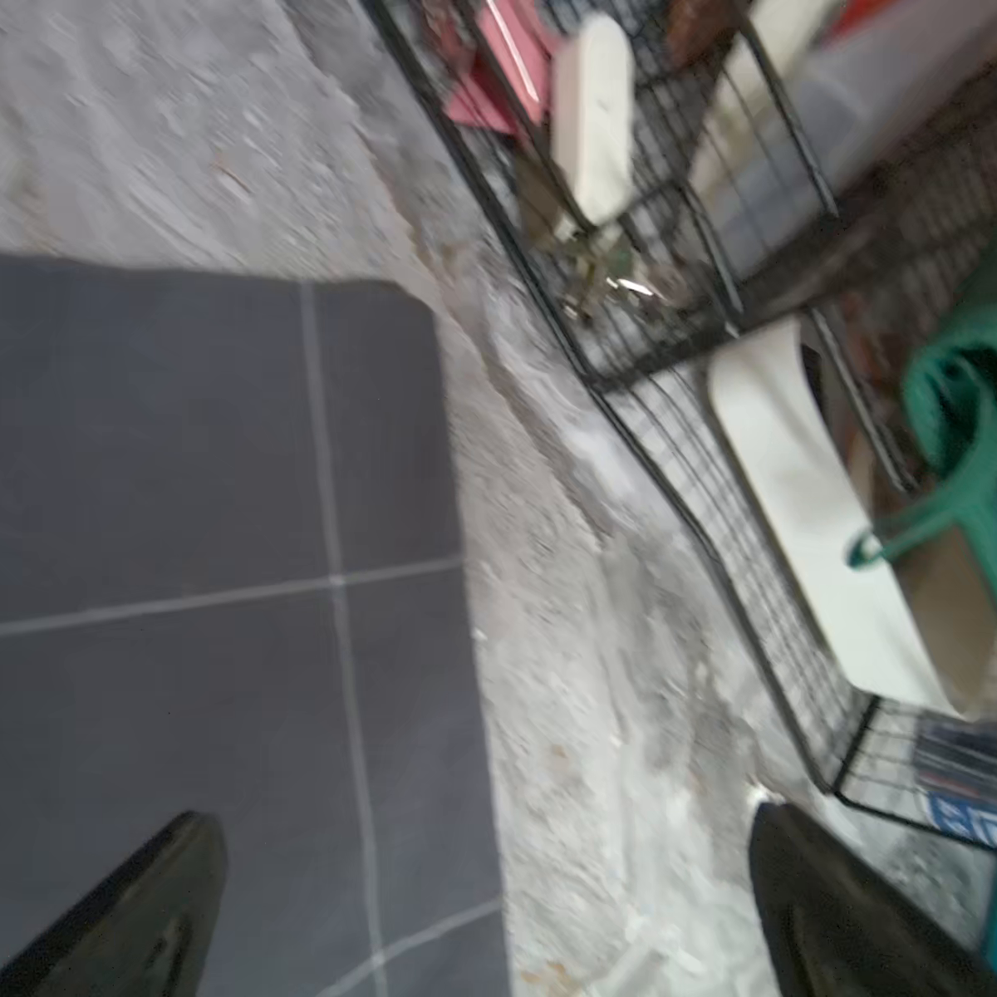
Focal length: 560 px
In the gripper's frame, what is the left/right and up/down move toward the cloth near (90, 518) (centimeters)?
left by 10 centimeters, then up by 2 centimeters
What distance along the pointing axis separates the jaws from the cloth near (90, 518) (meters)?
0.06 meters
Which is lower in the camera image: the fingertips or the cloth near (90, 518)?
the fingertips
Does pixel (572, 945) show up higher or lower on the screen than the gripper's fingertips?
lower
